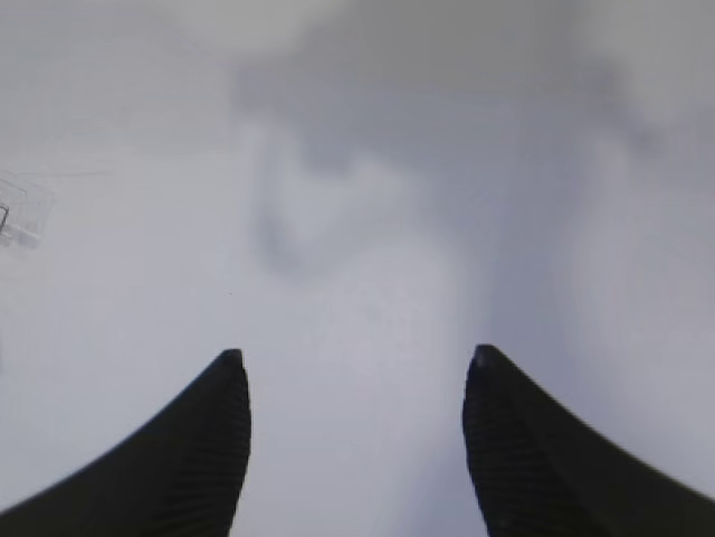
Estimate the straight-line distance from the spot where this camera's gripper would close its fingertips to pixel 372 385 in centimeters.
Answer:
15.2

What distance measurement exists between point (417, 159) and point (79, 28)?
0.162 m

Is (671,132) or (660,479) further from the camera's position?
(671,132)

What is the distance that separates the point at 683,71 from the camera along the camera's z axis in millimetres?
231

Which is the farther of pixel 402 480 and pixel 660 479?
pixel 402 480

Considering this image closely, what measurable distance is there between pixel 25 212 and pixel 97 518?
246 millimetres

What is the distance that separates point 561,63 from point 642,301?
0.368 feet

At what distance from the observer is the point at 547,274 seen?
0.251 metres

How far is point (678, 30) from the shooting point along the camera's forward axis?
22.8cm

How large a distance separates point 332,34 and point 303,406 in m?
0.175

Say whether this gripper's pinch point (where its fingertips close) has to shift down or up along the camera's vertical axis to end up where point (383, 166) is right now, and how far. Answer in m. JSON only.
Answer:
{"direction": "up", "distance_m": 0.062}

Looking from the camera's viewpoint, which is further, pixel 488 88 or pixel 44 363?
pixel 44 363

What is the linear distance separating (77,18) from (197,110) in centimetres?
6.6

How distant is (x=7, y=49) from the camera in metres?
0.252

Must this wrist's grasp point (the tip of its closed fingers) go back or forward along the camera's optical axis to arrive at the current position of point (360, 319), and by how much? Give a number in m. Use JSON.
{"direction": "forward", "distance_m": 0.140}

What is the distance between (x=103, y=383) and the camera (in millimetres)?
278

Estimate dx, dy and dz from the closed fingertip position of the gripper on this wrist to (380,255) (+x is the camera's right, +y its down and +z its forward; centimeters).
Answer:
(1.1, -2.2, 13.4)

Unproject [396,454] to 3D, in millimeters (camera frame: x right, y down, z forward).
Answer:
(18, 103, 272)

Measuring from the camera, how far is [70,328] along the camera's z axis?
274 mm

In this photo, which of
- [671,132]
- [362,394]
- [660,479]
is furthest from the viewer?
[362,394]

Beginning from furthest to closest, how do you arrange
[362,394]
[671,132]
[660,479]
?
[362,394], [671,132], [660,479]

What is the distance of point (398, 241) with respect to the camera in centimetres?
25.3

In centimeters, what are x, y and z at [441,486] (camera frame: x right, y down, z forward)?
(4.1, 11.8, 27.4)

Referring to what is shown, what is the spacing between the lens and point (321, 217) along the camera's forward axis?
0.254 m

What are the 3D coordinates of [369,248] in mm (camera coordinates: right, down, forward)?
(4, 1, 255)

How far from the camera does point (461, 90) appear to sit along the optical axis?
23.9 cm

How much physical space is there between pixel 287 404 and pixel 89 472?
20.4 cm
